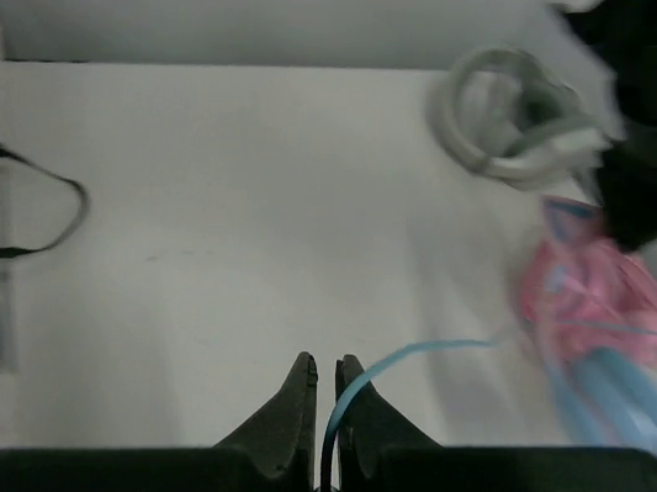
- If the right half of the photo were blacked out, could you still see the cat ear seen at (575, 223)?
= no
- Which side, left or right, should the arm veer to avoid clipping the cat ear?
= left
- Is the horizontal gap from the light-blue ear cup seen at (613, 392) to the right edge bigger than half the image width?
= no
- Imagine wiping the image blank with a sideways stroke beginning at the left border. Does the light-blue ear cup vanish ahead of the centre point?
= no
